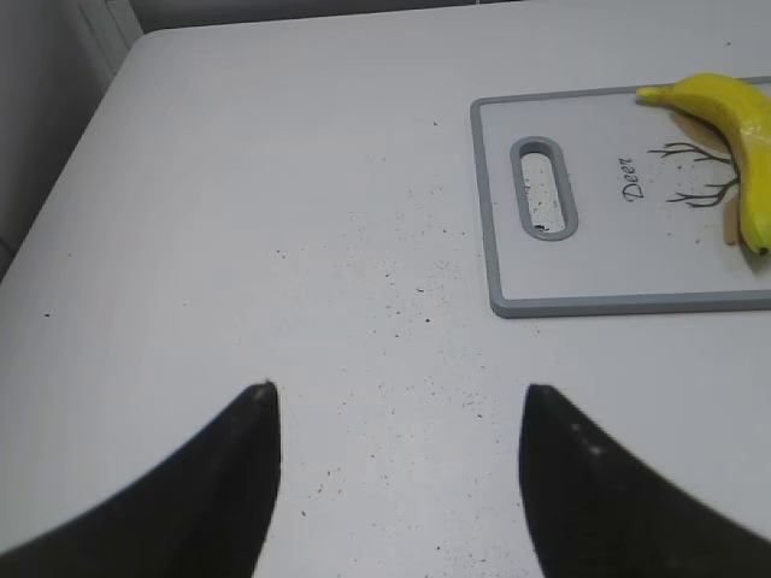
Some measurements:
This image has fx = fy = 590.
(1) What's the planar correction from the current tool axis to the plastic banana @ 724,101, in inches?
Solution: Move the gripper 9.6 in right and 1.4 in up.
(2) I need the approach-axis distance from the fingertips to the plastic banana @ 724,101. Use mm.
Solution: 360 mm more.
